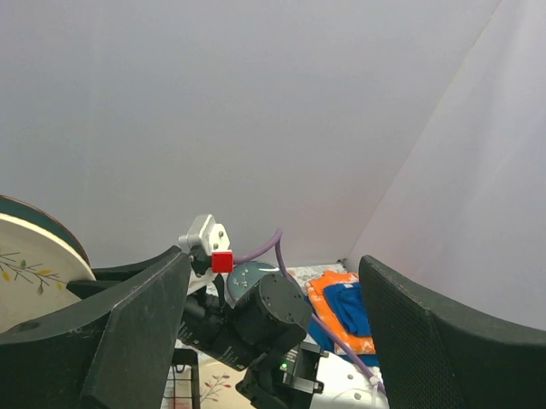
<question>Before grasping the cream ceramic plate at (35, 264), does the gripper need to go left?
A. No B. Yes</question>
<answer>B. Yes</answer>
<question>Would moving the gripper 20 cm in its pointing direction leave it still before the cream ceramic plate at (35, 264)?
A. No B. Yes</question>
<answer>A. No</answer>
